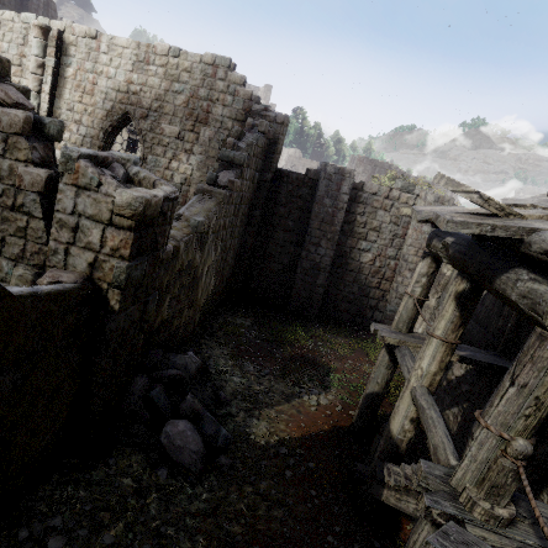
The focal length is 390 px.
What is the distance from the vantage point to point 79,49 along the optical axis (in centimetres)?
1514

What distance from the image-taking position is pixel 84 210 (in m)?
5.71

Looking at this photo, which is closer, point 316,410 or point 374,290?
point 316,410

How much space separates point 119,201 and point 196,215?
184 inches

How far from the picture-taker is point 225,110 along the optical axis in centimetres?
1476

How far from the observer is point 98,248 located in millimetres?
5787

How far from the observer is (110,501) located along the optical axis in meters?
5.68

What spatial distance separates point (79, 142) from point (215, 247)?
8887mm

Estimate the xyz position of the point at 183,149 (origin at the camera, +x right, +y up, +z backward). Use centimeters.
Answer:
(-362, 494, -1528)

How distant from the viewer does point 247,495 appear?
673 cm

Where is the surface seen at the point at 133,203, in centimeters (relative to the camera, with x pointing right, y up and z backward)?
(-202, 103, -554)

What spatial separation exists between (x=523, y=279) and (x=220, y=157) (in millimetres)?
9555

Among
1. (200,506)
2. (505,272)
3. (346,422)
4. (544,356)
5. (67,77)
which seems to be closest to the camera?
(544,356)

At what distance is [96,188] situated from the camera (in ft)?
18.4

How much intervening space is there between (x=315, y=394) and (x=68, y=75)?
1554cm

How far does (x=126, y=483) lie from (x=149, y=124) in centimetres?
1320

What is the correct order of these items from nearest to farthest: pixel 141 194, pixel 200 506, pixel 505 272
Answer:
pixel 505 272, pixel 141 194, pixel 200 506

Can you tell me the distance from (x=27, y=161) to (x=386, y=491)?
7.48 m

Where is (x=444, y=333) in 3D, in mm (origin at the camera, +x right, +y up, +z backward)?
(2521, -870, -6025)

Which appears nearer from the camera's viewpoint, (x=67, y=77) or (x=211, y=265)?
(x=211, y=265)

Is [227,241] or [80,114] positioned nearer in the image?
[227,241]

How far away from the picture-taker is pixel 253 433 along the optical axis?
834cm

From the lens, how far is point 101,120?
1559 centimetres
